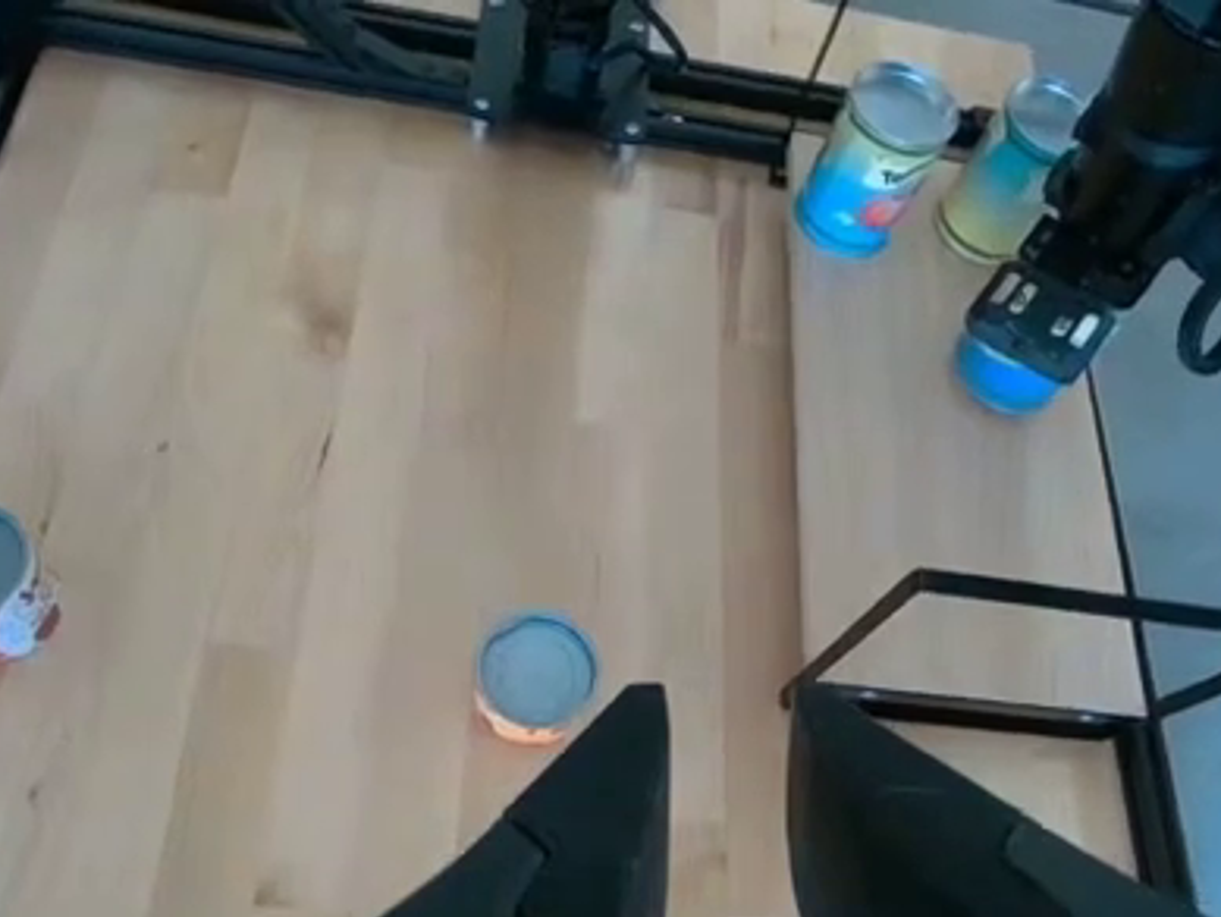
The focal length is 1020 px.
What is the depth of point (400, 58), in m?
0.701
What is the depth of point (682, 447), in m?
0.639
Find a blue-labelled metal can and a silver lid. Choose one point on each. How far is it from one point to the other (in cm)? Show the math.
Blue-labelled metal can: pixel (996, 202), depth ≈ 64.2 cm
Silver lid: pixel (905, 108), depth ≈ 59.2 cm
Gap in the image plane ≈ 8.2 cm
Depth gap = 64.2 - 59.2 = 5.0 cm
Distance = sqrt(gap in the image plane^2 + depth gap^2) = sqrt(8.2^2 + 5.0^2) = 9.6 cm
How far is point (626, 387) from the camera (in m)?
0.650
